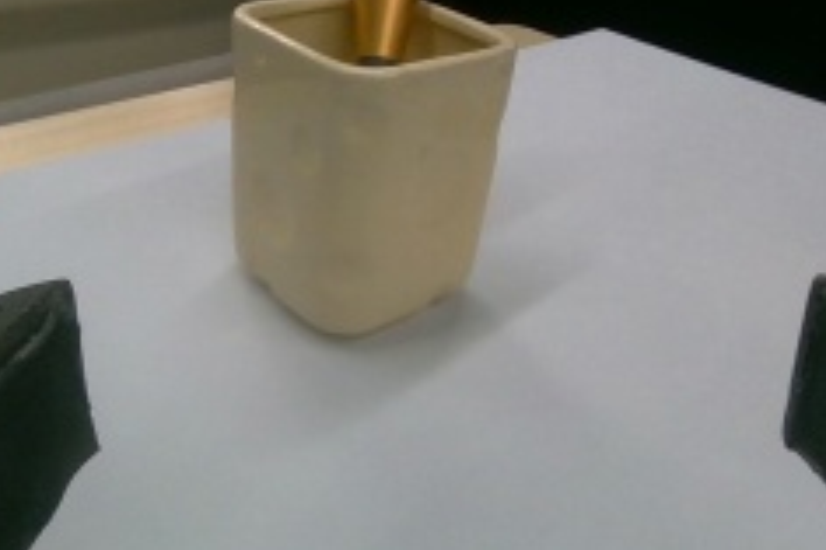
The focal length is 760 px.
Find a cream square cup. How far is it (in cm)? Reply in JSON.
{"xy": [365, 141], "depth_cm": 23.9}
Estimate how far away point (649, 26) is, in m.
1.125
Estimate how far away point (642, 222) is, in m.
0.391
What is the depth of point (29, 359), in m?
0.079
